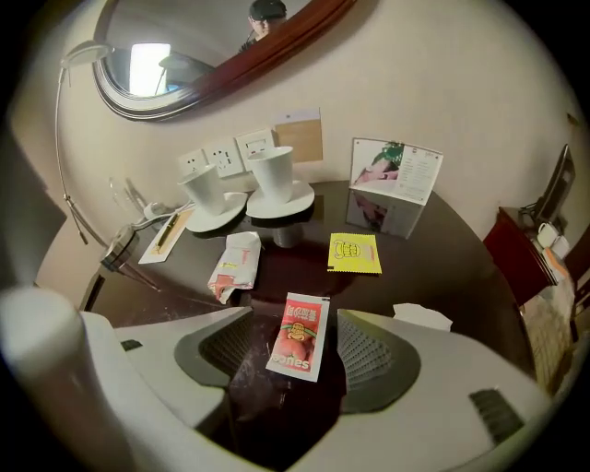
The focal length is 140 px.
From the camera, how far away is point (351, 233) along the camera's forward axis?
200 millimetres

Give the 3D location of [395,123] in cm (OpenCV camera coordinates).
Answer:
(22.7, -26.3, 22.6)

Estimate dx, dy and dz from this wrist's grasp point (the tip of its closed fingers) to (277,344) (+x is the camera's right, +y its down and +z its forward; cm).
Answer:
(-1.2, 4.8, 0.7)

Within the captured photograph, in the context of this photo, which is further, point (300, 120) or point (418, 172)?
point (300, 120)

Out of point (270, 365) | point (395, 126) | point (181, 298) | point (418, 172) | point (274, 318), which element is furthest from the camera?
point (395, 126)

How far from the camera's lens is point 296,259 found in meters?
0.18

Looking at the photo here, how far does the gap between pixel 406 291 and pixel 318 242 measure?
5.04 inches

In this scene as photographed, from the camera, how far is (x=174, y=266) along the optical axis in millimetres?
203

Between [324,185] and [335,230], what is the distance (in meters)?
0.15

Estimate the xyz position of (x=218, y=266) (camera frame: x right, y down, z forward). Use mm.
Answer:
(-104, 38, 171)

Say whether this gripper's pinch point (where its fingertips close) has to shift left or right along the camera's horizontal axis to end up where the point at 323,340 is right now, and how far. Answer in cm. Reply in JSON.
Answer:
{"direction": "right", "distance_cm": 3.2}

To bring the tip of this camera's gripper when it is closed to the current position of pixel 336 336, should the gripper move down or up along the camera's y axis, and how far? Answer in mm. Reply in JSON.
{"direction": "down", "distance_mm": 41}

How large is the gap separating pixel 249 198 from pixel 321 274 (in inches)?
9.10

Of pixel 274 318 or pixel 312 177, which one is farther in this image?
pixel 312 177

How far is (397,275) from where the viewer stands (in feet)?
0.47

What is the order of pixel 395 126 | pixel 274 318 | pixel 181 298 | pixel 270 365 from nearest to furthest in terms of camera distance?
pixel 270 365 → pixel 274 318 → pixel 181 298 → pixel 395 126

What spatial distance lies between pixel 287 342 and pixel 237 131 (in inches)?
15.60

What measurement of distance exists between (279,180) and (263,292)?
18.1 centimetres

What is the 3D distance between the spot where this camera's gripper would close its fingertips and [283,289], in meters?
0.05

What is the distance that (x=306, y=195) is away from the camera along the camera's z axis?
271mm

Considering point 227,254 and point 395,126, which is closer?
point 227,254

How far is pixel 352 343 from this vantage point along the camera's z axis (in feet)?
0.27

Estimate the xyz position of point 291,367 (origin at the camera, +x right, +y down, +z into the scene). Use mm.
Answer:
(-4, 115, 98)

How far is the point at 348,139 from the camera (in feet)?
0.88

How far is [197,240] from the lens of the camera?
0.800 feet

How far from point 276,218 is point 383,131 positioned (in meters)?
0.32

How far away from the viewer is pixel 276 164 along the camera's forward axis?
20.3cm
